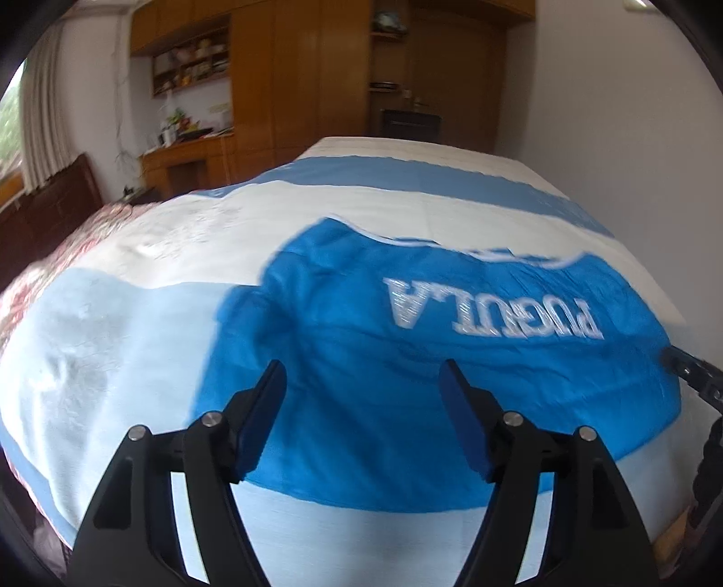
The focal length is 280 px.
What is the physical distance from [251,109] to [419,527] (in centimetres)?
242.6

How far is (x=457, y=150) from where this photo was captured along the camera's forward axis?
1.063 meters

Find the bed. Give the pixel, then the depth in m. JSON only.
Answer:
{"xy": [136, 361], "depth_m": 0.214}

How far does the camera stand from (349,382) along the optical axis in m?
0.157

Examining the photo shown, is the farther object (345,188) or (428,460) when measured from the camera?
(345,188)

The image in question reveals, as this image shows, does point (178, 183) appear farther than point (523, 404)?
Yes

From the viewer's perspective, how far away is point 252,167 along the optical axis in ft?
6.592

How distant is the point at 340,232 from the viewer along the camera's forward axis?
0.889 feet

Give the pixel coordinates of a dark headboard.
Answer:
[54,212]

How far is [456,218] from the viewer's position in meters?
0.456

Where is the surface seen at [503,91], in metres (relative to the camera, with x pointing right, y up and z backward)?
(1.405, 2.061, -1.954)

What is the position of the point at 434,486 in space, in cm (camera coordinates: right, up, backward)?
(3.8, -9.9, -11.9)

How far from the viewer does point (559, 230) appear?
48.3 cm

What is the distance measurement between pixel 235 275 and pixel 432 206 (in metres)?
0.364

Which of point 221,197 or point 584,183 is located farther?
point 584,183

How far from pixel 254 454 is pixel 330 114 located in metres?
2.216

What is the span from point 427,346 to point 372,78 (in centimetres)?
231.7

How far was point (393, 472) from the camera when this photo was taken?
0.122 metres

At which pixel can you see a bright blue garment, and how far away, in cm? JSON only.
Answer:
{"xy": [407, 361], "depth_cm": 16.9}

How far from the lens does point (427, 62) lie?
1.849 metres
